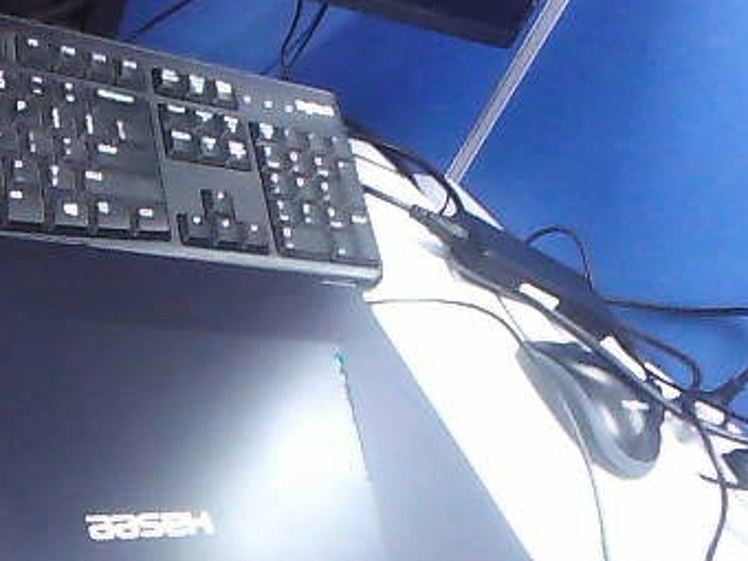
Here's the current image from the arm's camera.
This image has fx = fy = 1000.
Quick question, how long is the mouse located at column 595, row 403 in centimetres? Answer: 10.2
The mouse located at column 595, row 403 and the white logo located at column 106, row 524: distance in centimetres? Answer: 32.8
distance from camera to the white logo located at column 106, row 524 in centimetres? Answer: 34.8
